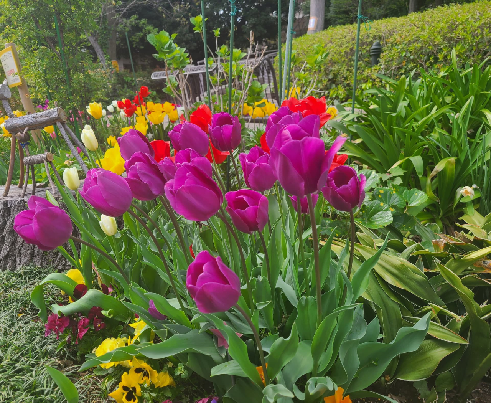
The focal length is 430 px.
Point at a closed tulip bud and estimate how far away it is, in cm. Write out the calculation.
Position in the image: (212, 284)
Edges: (196, 256), (227, 310)
Apparent span = sqrt((227 - 196)^2 + (310 - 256)^2) = 62 px
Real span ≈ 5.9 cm
Distance from the camera = focal length * real span / apparent span = 430 * 5.9 / 62 = 40.9 cm
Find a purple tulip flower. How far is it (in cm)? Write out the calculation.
Position in the image: (302, 157)
Edges: (296, 195), (310, 115)
Apparent span = sqrt((310 - 296)^2 + (195 - 115)^2) = 81 px
Real span ≈ 7.7 cm
Distance from the camera = focal length * real span / apparent span = 430 * 7.7 / 81 = 40.9 cm
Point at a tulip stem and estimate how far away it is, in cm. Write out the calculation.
Position in the image: (315, 258)
Edges: (310, 194), (317, 327)
Apparent span = sqrt((317 - 310)^2 + (327 - 194)^2) = 133 px
Real span ≈ 13.8 cm
Distance from the camera = focal length * real span / apparent span = 430 * 13.8 / 133 = 44.6 cm
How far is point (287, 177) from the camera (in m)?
0.408
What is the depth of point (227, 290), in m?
0.406
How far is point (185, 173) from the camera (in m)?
0.448
